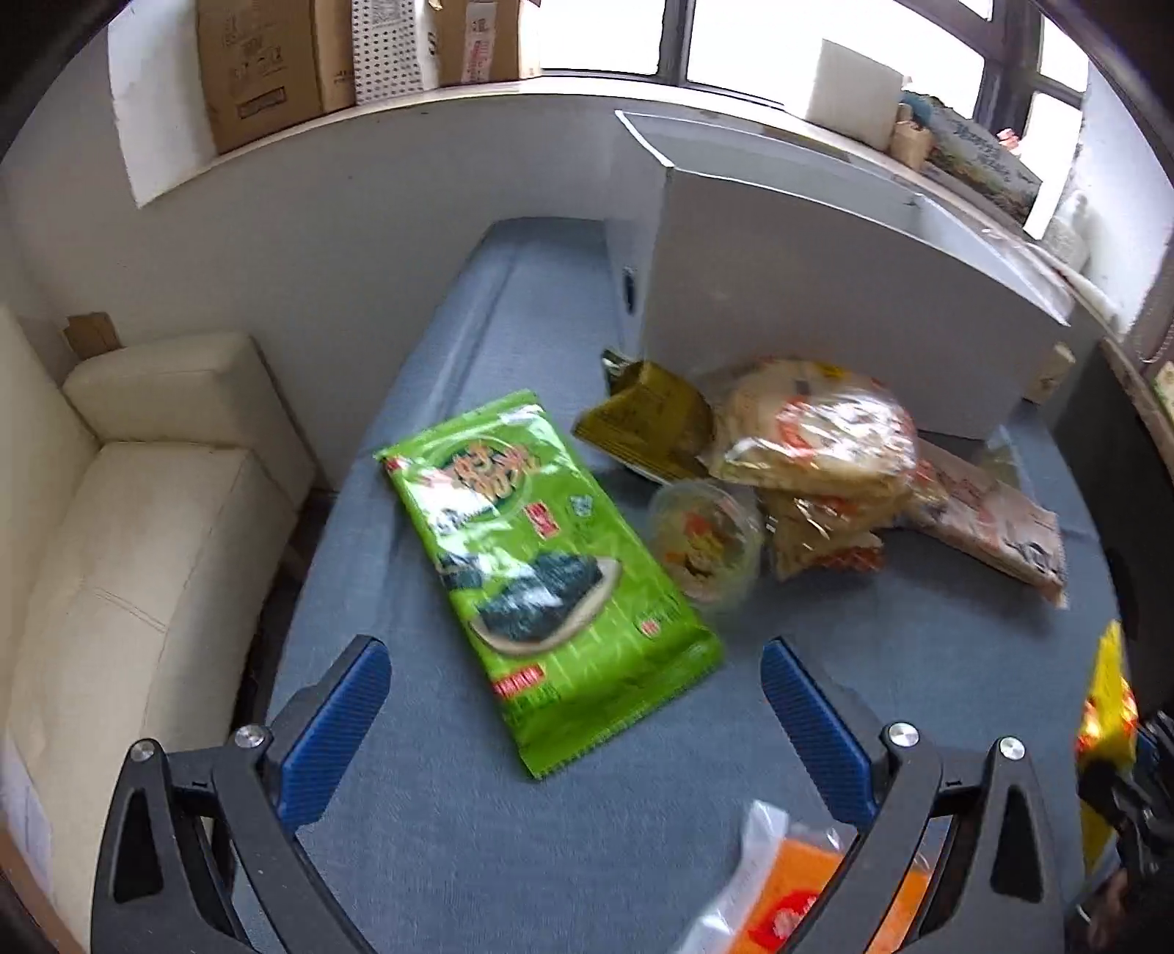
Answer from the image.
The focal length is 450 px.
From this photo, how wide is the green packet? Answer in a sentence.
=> The real width of the green packet is roughly 0.068m.
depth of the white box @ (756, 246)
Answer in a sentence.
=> Along the camera's viewing axis, the white box @ (756, 246) is 0.145m out.
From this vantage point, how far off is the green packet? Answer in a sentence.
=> The estimated depth of the green packet from the camera is 0.144m.
